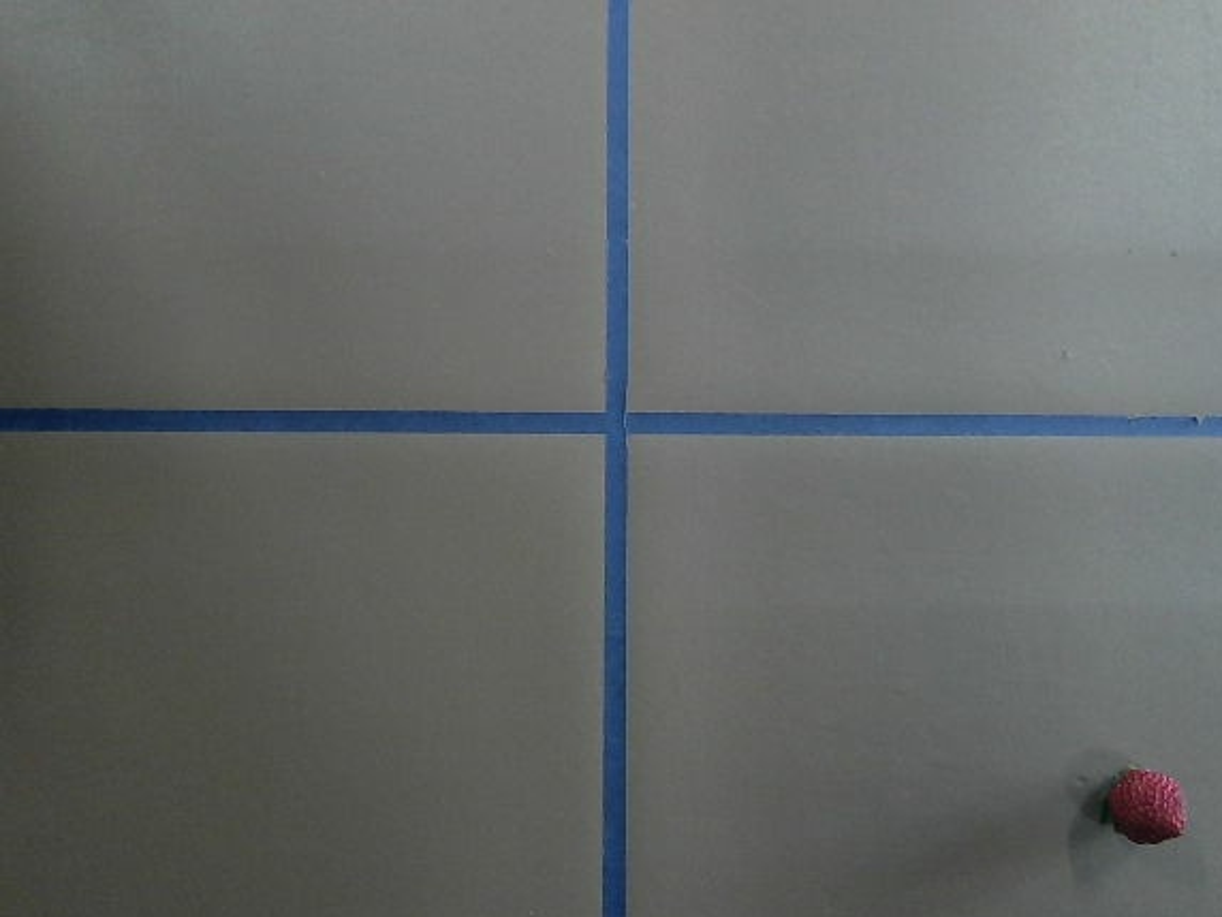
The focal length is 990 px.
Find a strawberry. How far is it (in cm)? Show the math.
Position in the image: (1146, 802)
Edges: (1147, 770), (1147, 843)
Span in pixels = 843 - 770 = 73 px
Actual span: about 3.0 cm
Depth = focal length * actual span / span in pixels = 990 * 3.0 / 73 = 40.7 cm
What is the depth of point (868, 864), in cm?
43.4
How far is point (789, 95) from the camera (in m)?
0.46
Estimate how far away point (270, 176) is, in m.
0.45
